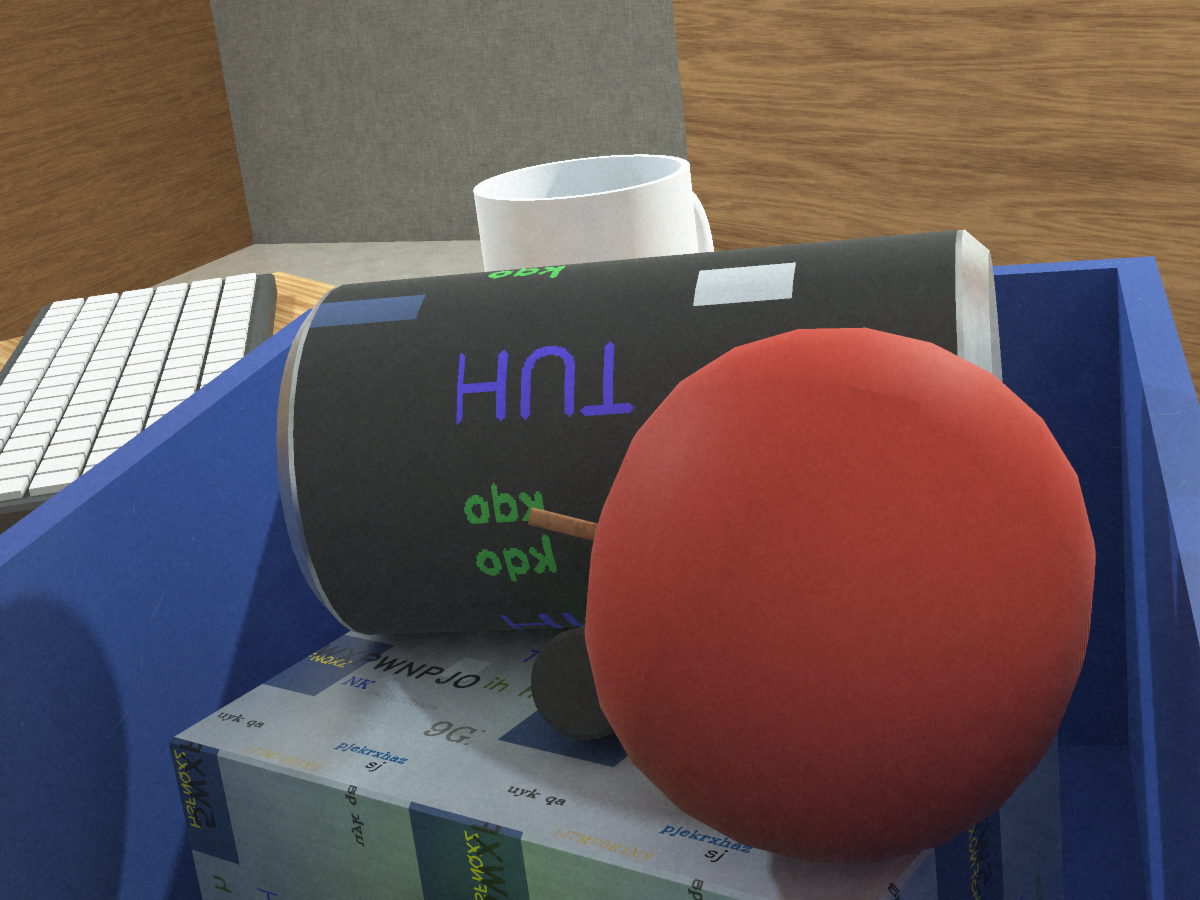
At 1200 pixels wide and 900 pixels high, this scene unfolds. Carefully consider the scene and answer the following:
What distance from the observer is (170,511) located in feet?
1.146

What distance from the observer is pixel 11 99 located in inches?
161.14

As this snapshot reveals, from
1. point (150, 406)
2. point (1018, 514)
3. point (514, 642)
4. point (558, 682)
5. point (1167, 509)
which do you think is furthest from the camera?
point (150, 406)

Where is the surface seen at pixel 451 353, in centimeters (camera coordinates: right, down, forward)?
(-2.5, -1.6, 30.2)

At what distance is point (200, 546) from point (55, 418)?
42.7 centimetres

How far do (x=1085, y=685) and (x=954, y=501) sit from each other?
22.7cm

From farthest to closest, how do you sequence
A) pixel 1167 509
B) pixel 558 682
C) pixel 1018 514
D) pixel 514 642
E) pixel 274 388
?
1. pixel 274 388
2. pixel 514 642
3. pixel 558 682
4. pixel 1167 509
5. pixel 1018 514

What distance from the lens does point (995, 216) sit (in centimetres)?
103.8

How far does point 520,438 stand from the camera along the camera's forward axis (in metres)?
0.295

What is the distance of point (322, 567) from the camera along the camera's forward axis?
310mm

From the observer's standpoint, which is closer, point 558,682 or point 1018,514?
point 1018,514

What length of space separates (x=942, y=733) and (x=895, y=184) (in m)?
0.916

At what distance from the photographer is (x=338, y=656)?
0.333m

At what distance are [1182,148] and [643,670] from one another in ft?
2.558

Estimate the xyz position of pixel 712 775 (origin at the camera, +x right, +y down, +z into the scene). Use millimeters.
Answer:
(14, 41, 223)

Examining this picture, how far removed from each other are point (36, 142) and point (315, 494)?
4.132 m

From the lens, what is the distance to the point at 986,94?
3.338ft

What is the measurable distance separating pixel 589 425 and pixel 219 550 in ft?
0.367

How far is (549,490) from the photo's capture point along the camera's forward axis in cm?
29.4

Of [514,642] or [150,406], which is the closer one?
[514,642]

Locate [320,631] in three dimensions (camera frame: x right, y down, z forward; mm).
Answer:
(-66, 43, 419)

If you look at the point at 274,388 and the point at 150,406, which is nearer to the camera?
the point at 274,388

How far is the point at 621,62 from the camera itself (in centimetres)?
428.9
